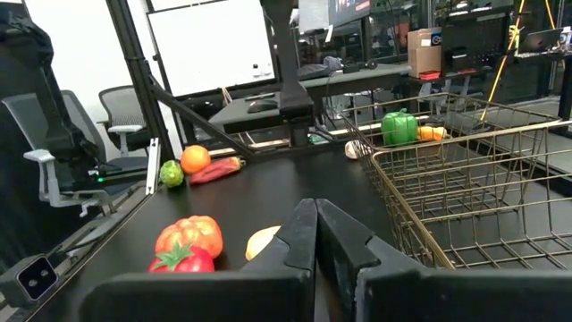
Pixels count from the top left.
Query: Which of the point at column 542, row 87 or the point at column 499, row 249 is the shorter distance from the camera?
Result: The point at column 499, row 249
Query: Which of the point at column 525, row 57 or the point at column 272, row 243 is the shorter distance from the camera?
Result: The point at column 272, row 243
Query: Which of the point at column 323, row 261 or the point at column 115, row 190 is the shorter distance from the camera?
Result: The point at column 323, row 261
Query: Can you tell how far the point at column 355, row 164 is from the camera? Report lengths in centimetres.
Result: Approx. 64.1 cm
